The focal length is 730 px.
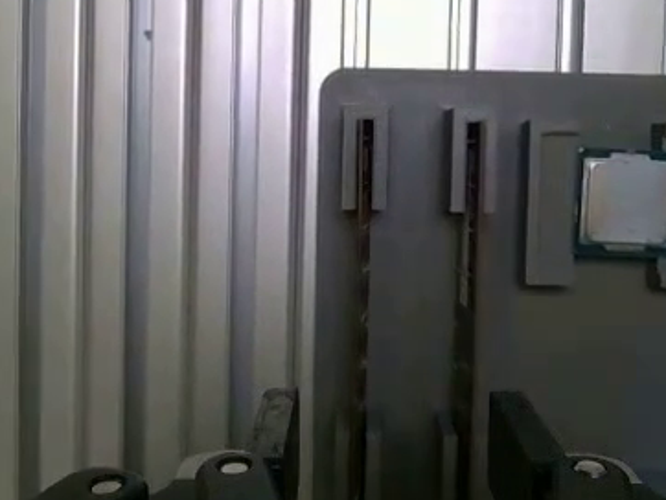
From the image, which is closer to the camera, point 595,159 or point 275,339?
point 595,159

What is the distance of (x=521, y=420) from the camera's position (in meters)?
0.134

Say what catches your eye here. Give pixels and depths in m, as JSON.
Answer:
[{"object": "small square silver processor chip", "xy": [630, 199], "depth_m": 0.245}, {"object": "pale grey plastic holder tray", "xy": [619, 363], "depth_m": 0.265}]

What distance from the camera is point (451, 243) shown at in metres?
0.260

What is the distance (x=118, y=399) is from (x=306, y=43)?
149mm

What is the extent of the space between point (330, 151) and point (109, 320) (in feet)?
0.339

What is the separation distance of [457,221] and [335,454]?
3.61 inches

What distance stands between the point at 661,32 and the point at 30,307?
0.833 feet

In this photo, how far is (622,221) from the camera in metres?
0.247

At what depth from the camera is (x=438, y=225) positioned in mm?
259

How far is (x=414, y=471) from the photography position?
0.894 ft

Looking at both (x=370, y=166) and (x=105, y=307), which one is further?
(x=105, y=307)

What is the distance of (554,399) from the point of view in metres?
0.267

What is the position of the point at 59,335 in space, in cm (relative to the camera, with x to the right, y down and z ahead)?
(-10.2, 3.1, 27.5)

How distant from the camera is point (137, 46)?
26.2 centimetres

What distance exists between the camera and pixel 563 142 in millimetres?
246

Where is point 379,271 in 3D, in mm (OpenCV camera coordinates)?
(17, 7, 264)
